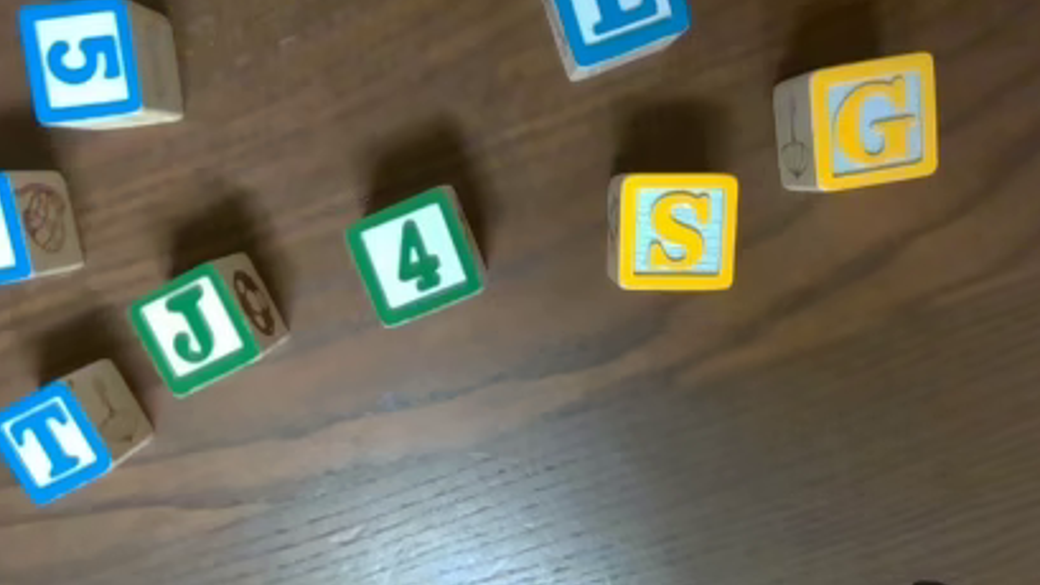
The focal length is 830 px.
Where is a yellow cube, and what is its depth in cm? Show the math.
Location: (855, 113)
Edge pixels: (850, 64), (865, 187)
Size in pixels = √((865 − 850)² + (187 − 64)²) = 124 px
Actual size ≈ 3.1 cm
Depth = focal length × actual size ÷ size in pixels = 830 × 3.1 ÷ 124 = 20.8 cm
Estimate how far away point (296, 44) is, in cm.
24.0
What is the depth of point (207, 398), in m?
0.27
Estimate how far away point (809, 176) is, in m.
0.21
